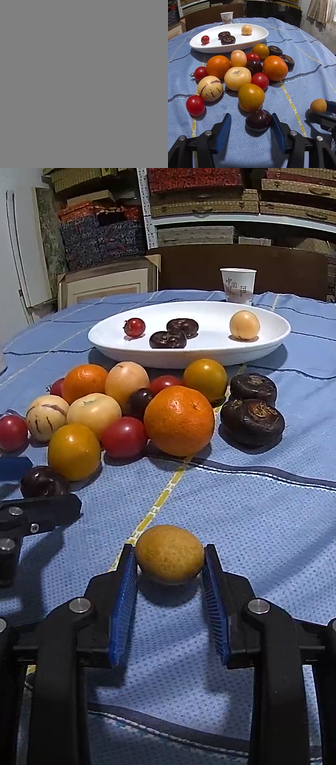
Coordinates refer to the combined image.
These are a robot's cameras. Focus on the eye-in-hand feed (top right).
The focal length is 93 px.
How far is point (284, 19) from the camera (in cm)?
106.4
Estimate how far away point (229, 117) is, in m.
0.112
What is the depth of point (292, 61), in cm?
18.4
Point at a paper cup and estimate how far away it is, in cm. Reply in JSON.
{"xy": [226, 17], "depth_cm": 36.4}
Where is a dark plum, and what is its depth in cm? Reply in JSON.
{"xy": [258, 120], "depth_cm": 9.9}
